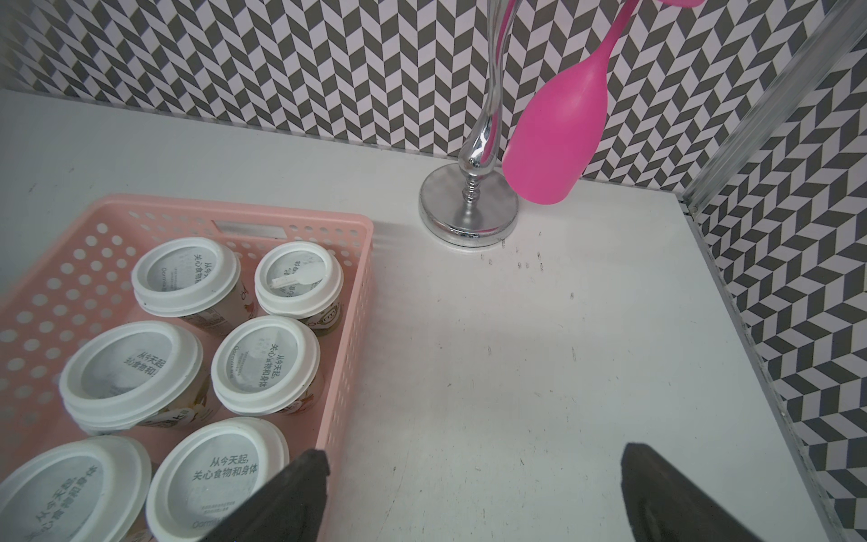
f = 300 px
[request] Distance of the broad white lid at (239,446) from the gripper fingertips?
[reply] 19.2 cm
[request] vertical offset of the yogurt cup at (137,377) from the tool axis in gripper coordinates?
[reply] 6.6 cm down
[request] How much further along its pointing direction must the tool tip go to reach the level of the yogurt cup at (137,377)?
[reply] 10.3 cm
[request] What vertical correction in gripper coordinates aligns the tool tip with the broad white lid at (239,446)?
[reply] 9.5 cm down
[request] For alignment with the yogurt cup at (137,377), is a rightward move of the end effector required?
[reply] Nope
